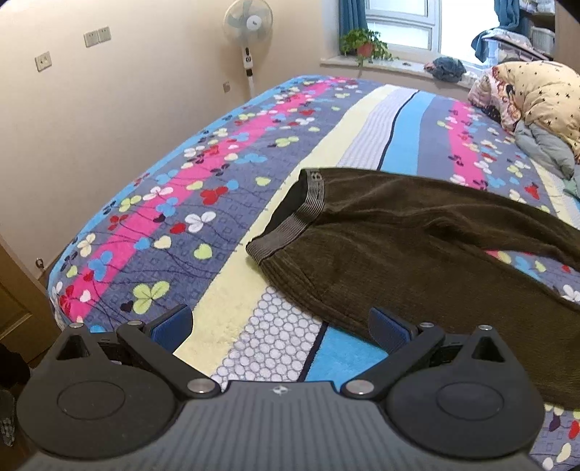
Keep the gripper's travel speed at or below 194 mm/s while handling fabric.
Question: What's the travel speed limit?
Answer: 194 mm/s

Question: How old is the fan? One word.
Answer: Unknown

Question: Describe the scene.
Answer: A dark brown garment with a grey ribbed band lies spread on a bed with a colourful striped, floral cover. Behind it are a fan in the corner, a window with blue curtains and a green plant, and pillows and fabric at the upper right. Two black gripper fingers reach in from the bottom edge.

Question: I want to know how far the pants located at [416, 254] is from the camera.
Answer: 426 mm

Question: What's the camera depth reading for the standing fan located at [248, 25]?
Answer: 1514 mm

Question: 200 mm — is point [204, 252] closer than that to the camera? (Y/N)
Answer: N

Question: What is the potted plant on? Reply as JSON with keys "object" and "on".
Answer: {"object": "potted plant", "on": "windowsill"}

